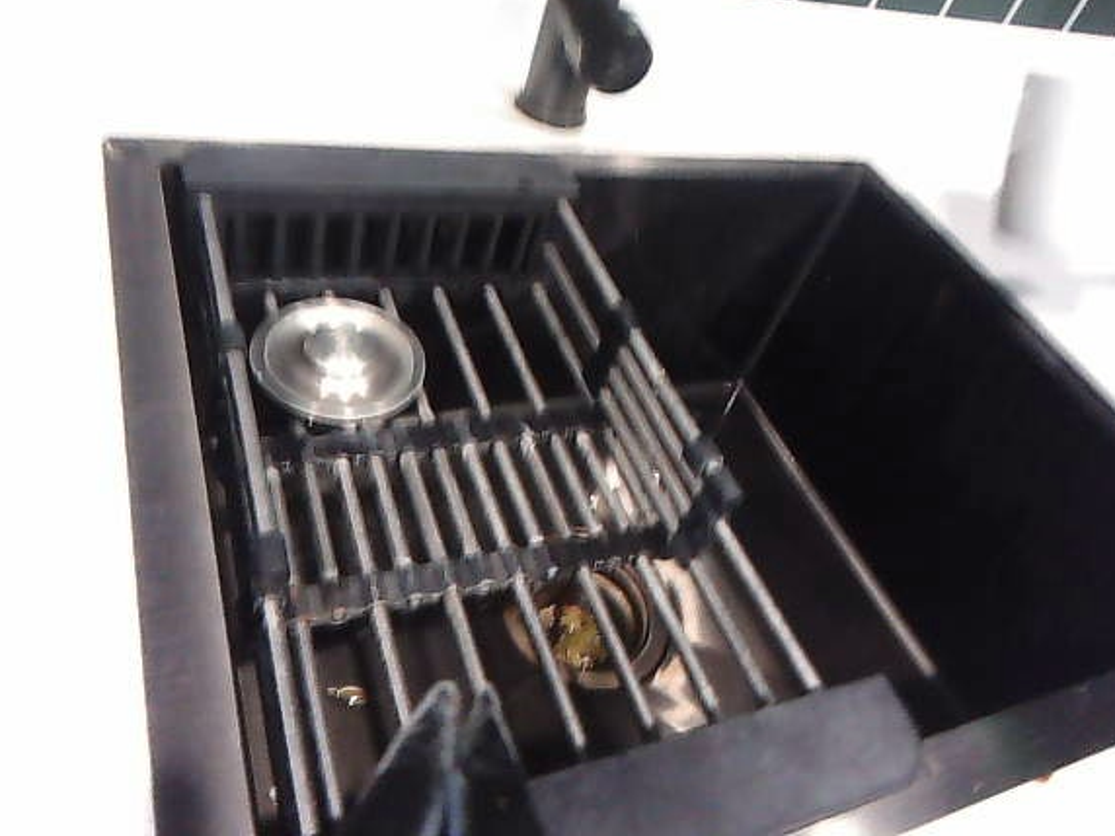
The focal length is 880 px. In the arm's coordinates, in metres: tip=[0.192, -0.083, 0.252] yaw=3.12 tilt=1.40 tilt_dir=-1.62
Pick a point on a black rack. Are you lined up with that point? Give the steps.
Black rack: at (498, 488)
Spot straight below the gripper: below the picture
Gap right in the picture ≈ 0.027 m
Gap up in the picture ≈ 0.258 m
Picture right, in the arm's axes = (cos(yaw), sin(yaw)) = (cos(3.12), sin(3.12)) = (-1.000, 0.022)
Picture up, in the arm's axes = (-sin(yaw), cos(yaw)) = (-0.022, -1.000)
Move = gap right × picture right + gap up × picture up = 0.027 × (-1.000, 0.022) + 0.258 × (-0.022, -1.000) = (-0.033, -0.257) m
New position = tip + move = (0.192, -0.083) + (-0.033, -0.257) = (0.159, -0.340) m
Length of the move = √((-0.033)² + (-0.257)²) = 0.259 m
Lined up (within 0.02 m)? 0.259 ≥ 0.02, so no
